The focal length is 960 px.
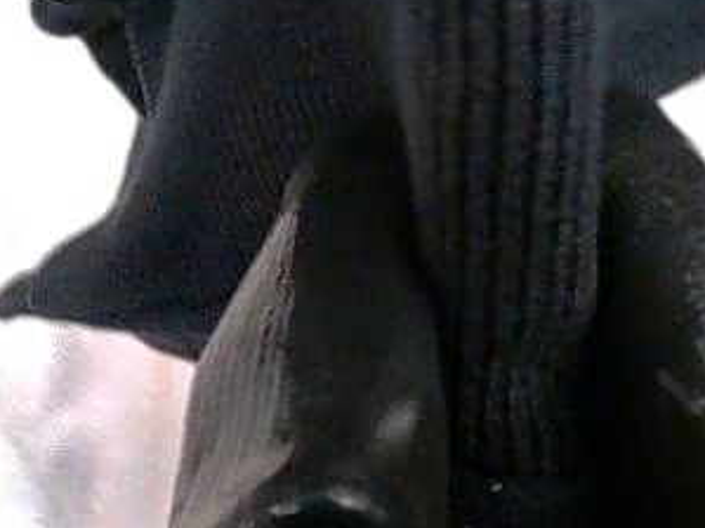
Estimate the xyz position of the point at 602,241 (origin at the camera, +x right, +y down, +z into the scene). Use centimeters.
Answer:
(1.8, -0.2, 6.7)

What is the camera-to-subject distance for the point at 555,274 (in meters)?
0.063

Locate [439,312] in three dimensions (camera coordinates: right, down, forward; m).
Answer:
(0.006, 0.003, 0.065)

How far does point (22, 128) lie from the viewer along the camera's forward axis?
78.6 centimetres

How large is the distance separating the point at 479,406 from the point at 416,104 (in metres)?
0.021

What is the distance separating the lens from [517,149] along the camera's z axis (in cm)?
6.0

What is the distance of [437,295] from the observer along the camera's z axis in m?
0.065

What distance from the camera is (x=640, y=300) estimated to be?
0.201ft

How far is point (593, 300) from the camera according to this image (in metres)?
0.064

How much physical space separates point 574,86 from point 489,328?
0.017 m

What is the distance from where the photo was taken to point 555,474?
0.215 feet

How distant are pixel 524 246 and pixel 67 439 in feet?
2.300

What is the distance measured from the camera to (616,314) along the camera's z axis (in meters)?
0.063

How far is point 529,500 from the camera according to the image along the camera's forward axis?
6.5 centimetres

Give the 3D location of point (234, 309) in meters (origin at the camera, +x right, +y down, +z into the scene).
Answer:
(-0.008, 0.003, 0.067)
